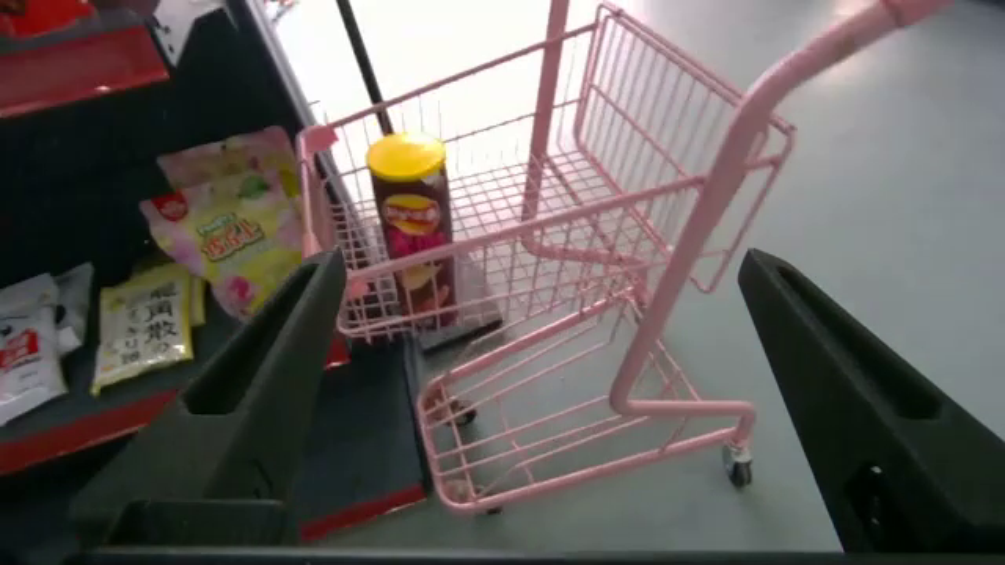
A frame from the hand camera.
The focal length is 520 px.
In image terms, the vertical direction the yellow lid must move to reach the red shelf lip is up.
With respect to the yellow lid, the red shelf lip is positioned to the left in the frame.
